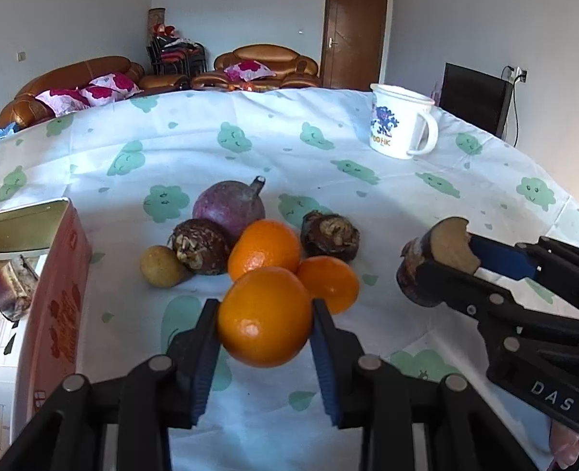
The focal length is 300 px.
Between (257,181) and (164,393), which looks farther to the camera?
(257,181)

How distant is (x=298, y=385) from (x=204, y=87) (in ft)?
11.308

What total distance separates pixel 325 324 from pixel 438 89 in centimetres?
234.6

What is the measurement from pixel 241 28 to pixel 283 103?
408.5 cm

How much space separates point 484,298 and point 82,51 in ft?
12.118

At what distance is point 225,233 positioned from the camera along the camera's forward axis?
0.184 m

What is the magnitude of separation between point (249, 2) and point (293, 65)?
126.8cm

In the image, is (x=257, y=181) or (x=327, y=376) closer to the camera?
(x=327, y=376)

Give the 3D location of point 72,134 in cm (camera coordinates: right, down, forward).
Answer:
(-29.0, -13.7, 30.1)

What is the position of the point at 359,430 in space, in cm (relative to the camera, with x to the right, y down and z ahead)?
(3.6, 9.3, 11.7)

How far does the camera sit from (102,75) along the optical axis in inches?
89.68

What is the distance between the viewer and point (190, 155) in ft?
1.089

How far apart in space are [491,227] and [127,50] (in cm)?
428.7

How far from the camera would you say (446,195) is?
1.067ft

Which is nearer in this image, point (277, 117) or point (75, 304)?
point (75, 304)

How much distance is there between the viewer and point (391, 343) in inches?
6.29

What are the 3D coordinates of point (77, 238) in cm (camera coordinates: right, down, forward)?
(-14.5, 0.3, 16.6)

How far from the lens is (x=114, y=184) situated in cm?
27.8

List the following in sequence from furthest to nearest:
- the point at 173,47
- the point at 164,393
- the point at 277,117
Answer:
the point at 173,47
the point at 277,117
the point at 164,393

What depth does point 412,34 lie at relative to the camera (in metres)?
2.735

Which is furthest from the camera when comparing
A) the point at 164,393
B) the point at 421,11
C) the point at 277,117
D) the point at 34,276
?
the point at 421,11

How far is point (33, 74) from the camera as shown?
1.616 m

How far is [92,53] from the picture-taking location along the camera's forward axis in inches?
91.15
